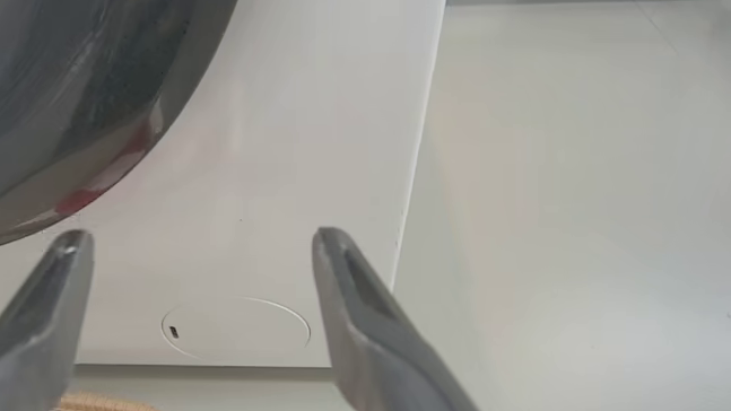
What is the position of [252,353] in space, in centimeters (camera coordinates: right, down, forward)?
(-9.0, 12.1, 44.0)

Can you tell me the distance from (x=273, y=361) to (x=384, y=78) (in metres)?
0.28

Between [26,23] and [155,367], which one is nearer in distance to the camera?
[26,23]

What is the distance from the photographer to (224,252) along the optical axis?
34.5cm

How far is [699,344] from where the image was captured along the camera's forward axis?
0.56 metres

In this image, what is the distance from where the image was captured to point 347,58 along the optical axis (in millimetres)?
263

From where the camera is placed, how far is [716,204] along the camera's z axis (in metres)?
0.70

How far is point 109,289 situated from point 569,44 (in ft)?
2.65

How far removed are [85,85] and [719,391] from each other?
55.3 cm

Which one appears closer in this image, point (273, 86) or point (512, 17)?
point (273, 86)

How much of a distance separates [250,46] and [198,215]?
11.4cm

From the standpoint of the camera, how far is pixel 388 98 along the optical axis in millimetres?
283

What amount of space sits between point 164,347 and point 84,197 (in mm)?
187

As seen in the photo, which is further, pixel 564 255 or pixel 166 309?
pixel 564 255

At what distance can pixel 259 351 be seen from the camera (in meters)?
0.44

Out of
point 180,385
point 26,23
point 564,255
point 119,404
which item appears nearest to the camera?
point 26,23

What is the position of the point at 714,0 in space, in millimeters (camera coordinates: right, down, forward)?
(544, -326, 1046)

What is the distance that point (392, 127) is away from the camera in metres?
0.30

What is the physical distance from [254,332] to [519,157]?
17.52 inches

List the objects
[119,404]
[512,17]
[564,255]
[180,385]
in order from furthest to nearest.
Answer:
[512,17] > [564,255] > [180,385] > [119,404]

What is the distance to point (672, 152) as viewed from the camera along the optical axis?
0.76 metres

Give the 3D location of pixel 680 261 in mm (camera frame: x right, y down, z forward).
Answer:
(305, 57, 637)

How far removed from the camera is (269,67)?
25.8 cm
